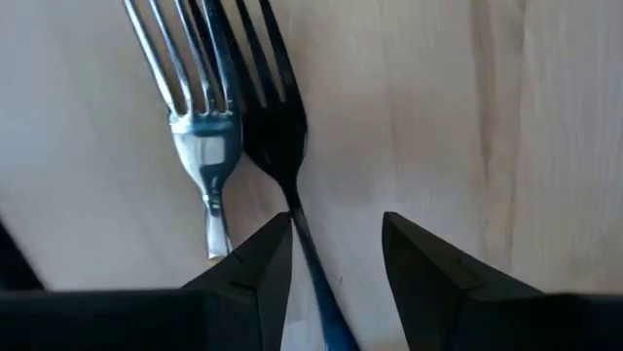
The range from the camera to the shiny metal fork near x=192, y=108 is 10 centimetres.
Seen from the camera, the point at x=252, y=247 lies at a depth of 8 centimetres.
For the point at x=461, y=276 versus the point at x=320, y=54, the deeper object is the point at x=320, y=54.
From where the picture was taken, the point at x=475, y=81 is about 10 centimetres away.
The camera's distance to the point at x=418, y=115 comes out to 11 centimetres.
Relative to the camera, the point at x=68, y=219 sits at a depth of 11 centimetres.
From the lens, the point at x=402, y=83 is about 10 centimetres away.
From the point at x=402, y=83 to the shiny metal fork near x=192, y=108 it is 7 centimetres.
